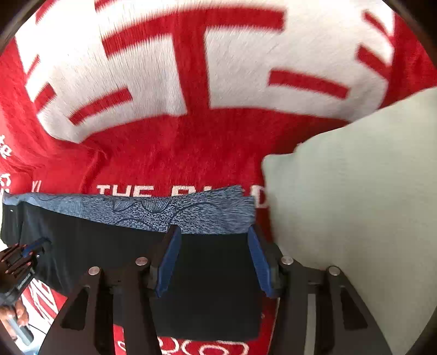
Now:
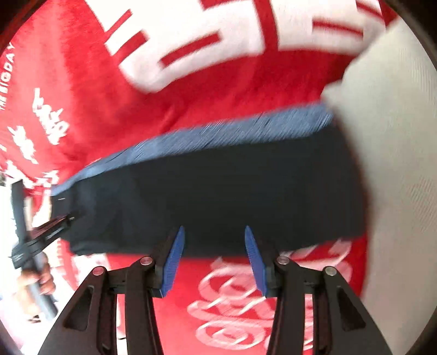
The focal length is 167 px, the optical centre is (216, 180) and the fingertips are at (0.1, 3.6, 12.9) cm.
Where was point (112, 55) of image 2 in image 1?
[32, 101]
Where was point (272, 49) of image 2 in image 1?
[202, 108]
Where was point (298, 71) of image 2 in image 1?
[236, 133]
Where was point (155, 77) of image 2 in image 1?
[70, 132]
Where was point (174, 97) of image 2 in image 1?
[96, 147]
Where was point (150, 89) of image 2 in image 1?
[70, 141]
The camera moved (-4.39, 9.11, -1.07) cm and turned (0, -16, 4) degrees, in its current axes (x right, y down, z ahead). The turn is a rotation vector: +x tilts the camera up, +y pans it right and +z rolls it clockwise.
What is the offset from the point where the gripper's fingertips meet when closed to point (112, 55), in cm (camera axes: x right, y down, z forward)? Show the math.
In image 1: (32, 101)
Lens distortion: too large to triangulate
Depth ≈ 13.4 cm
Right of the camera ≈ -13.3 cm
Down from the camera ≈ -16.0 cm
Offset = (right, down, depth) − fingertips = (-13.3, -16.0, 13.4) − (0.1, 3.6, 12.9) = (-13.4, -19.6, 0.5) cm
Is that point where the fingertips would close? no
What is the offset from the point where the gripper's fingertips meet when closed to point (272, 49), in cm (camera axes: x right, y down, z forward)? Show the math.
In image 1: (202, 108)
Lens distortion: too large to triangulate
Depth ≈ 14.1 cm
Right of the camera ≈ 6.5 cm
Down from the camera ≈ -15.2 cm
Offset = (right, down, depth) − fingertips = (6.5, -15.2, 14.1) − (0.1, 3.6, 12.9) = (6.4, -18.8, 1.2) cm
Is that point where the fingertips would close? no
